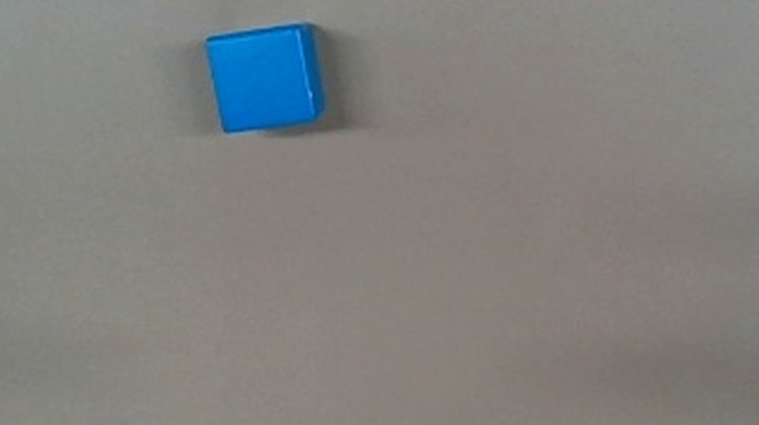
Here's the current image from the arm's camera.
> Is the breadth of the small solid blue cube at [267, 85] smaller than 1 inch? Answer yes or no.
No
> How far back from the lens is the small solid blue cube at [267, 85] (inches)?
19.0 inches
